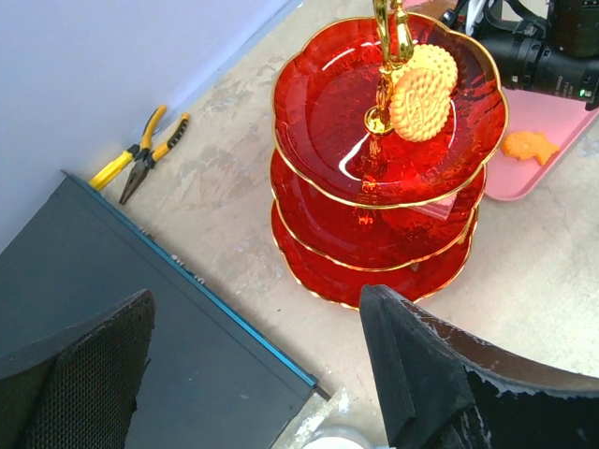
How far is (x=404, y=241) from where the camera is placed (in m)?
0.350

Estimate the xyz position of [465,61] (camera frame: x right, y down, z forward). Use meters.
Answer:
(0.116, -0.114, 0.283)

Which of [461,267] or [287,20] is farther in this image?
[287,20]

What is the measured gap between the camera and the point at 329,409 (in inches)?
17.69

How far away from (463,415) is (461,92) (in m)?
0.260

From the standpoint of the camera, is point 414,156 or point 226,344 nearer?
point 414,156

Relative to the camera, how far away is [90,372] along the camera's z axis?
0.093m

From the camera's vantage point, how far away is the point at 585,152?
489 mm

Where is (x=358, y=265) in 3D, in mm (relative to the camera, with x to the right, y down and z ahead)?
(50, 35, 344)

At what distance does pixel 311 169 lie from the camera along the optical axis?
0.897 feet

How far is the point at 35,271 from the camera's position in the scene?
0.517m

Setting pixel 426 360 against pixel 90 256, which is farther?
pixel 90 256

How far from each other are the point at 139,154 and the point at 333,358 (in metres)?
0.395

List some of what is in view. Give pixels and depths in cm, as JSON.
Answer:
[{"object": "red three-tier stand", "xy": [387, 158], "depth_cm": 27.9}, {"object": "dark slab", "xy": [191, 351], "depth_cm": 45.2}]

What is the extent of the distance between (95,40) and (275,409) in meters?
0.483

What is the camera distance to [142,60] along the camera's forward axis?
0.546 m

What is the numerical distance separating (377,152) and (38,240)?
48.4cm

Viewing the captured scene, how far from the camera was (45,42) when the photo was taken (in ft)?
1.471
